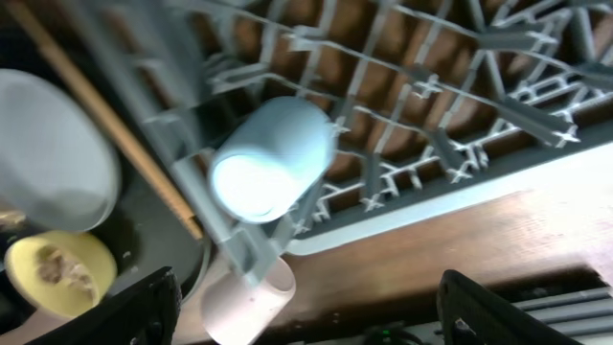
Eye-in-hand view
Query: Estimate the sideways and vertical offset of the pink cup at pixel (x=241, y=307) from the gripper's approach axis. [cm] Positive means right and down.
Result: -6.2, 17.6
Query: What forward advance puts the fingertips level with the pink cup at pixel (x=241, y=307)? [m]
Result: 0.149
